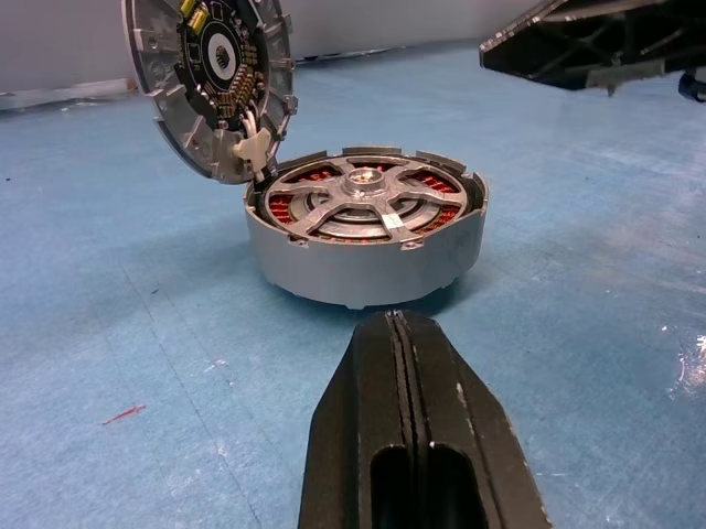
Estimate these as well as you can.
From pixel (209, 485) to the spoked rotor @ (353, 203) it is 10 centimeters.
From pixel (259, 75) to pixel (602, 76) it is 13 centimeters.
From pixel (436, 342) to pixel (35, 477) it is 11 centimeters.
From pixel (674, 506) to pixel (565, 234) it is 13 centimeters.
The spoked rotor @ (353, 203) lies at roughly 16 centimeters from the camera.
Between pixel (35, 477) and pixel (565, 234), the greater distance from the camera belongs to pixel (565, 234).
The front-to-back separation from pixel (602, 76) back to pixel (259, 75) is 5 centimeters.
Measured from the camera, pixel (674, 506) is 10 centimeters away.
